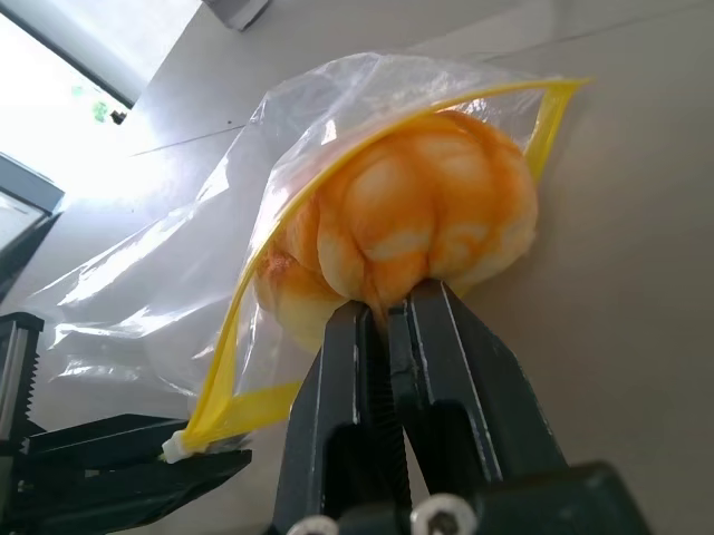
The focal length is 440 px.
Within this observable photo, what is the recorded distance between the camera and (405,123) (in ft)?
0.30

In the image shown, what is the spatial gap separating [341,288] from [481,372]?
0.115ft

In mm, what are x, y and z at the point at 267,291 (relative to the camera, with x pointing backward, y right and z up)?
(-107, -21, -6)

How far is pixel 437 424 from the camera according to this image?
0.201 ft

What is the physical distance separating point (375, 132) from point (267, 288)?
45mm

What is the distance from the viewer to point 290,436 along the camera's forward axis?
6.4cm

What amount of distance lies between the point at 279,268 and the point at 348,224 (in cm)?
2.5

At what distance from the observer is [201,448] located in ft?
0.39

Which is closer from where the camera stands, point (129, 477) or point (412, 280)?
point (412, 280)

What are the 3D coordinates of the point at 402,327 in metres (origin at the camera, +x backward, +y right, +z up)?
(-0.077, 0.009, -0.010)

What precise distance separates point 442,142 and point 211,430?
0.306ft

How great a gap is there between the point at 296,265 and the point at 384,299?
0.083ft

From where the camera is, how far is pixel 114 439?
5.31 inches

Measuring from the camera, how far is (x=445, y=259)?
9.0cm

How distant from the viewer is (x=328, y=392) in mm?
66

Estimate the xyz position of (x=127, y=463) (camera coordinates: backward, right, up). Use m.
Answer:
(-0.133, -0.068, -0.060)

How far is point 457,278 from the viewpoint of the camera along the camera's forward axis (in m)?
0.10

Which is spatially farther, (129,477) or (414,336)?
(129,477)

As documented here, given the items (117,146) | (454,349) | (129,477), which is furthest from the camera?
(117,146)

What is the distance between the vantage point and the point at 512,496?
0.164 ft

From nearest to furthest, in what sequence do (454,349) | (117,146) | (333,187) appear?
1. (454,349)
2. (333,187)
3. (117,146)

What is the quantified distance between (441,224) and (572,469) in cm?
4.9
